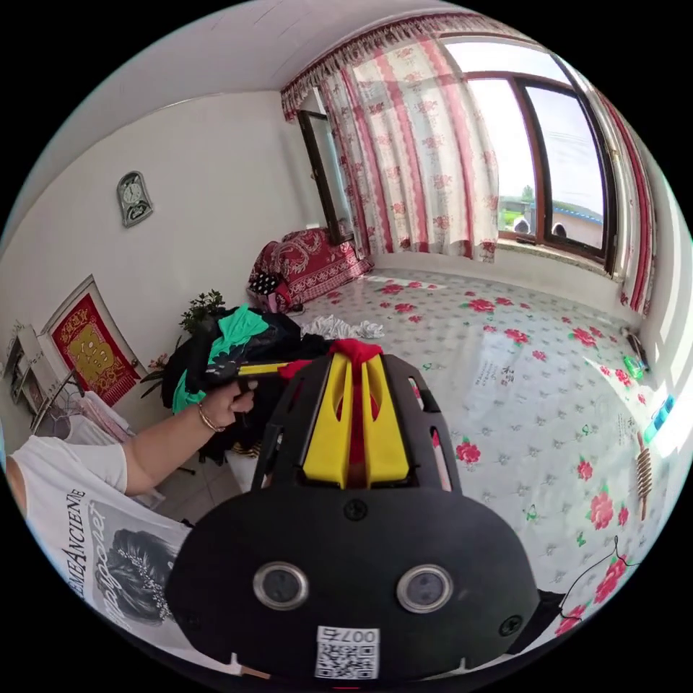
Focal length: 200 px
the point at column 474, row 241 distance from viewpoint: 1.7 meters
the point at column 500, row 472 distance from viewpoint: 0.6 meters
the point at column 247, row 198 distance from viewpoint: 2.1 meters
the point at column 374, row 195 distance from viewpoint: 2.1 meters
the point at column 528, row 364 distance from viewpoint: 1.0 meters
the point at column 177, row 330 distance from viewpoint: 2.1 meters
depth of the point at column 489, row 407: 0.9 meters
